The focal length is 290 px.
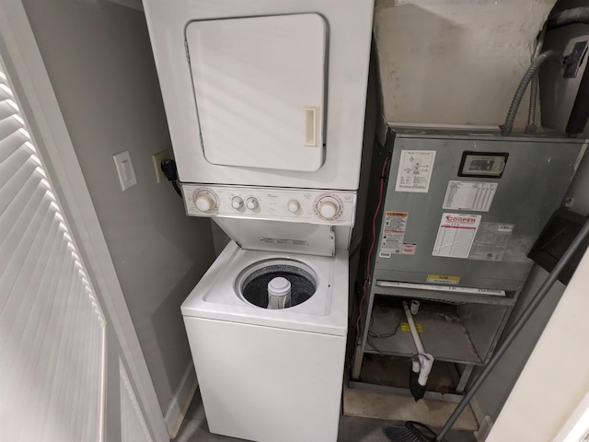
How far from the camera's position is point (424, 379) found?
1.55 meters

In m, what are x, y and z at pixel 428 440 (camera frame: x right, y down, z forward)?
(0.69, 1.14, 1.50)

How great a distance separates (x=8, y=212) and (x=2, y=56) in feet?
1.28

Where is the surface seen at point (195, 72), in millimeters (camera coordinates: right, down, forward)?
(-351, -527, 1027)

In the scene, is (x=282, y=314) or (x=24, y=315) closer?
(x=24, y=315)

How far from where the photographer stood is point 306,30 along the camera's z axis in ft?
2.96

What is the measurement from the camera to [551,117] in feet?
4.02

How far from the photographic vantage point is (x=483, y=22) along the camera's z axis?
106 cm

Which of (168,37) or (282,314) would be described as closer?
(168,37)

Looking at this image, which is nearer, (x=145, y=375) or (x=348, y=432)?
(x=145, y=375)

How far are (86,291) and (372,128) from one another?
1626 millimetres

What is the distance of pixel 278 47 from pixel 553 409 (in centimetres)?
121

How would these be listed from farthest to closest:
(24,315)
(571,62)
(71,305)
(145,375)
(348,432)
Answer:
1. (348,432)
2. (145,375)
3. (571,62)
4. (71,305)
5. (24,315)

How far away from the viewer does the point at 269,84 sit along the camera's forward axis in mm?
987

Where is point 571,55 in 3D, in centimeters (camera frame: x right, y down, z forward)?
(103, -62, 108)

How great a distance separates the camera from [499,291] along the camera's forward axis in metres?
1.31

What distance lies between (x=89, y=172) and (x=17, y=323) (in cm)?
56

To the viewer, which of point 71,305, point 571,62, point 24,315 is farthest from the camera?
point 571,62

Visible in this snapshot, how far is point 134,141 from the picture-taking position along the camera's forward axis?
1.24 m

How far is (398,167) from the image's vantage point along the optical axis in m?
1.10

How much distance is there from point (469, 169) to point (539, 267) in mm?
598

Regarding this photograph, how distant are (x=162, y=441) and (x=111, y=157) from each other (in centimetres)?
151

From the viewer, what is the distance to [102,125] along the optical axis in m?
1.06
